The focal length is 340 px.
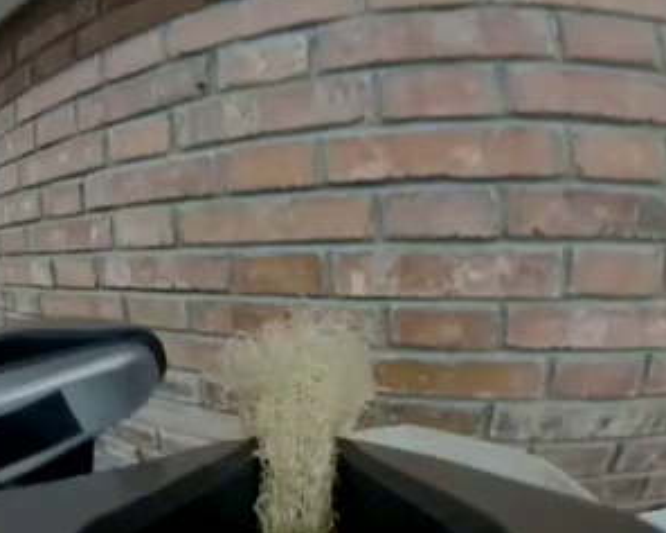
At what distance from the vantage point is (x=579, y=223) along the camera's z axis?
0.300m

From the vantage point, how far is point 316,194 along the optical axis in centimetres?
35.0

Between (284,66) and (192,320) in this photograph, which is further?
(192,320)

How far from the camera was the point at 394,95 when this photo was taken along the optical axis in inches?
12.37

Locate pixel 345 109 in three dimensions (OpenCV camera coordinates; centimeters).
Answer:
(1.4, -15.9, 32.7)

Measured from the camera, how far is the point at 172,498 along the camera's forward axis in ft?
0.190

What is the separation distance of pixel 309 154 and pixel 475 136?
16.5cm

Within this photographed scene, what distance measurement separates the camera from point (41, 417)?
80 millimetres

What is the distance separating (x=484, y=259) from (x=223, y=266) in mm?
288

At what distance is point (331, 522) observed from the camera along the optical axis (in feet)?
0.304

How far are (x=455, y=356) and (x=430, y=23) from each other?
1.117 ft

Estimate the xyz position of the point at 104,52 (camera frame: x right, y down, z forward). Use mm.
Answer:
(-312, -305, 369)

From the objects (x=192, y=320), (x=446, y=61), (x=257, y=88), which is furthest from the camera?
(x=192, y=320)

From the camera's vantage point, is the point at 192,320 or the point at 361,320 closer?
the point at 361,320

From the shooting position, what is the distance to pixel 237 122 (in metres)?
0.352

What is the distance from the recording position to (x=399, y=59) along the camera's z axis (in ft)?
1.005

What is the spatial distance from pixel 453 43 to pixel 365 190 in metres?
0.170

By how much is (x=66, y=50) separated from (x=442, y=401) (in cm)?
72.1

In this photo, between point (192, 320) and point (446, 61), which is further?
point (192, 320)

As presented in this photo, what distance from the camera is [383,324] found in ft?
1.185

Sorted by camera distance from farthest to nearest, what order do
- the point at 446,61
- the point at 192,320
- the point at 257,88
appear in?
the point at 192,320 → the point at 257,88 → the point at 446,61

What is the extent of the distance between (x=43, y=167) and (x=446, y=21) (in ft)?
1.990

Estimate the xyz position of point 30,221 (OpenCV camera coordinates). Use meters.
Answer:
(-0.532, -0.084, 0.465)
